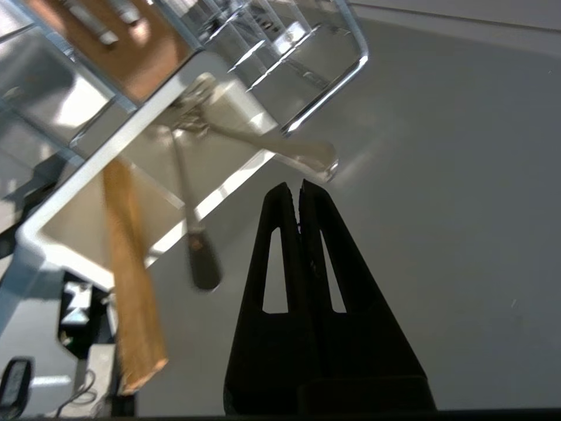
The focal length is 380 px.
Find the depth of the point at (41, 351). No need to be exact.
66 cm
Please report the distance between the lens and the point at (6, 174). No need to be exact.
72 cm
Estimate the camera's range to the point at (49, 384). No need to be exact.
70 cm
What depth would a depth sensor at the camera report for the point at (49, 316)? No need to be exact.
63 cm
What's the z-distance of the point at (13, 282) from the camera? No need to be exact.
59 cm
Need depth of the point at (7, 67) from the camera. No need to be exact.
67 cm
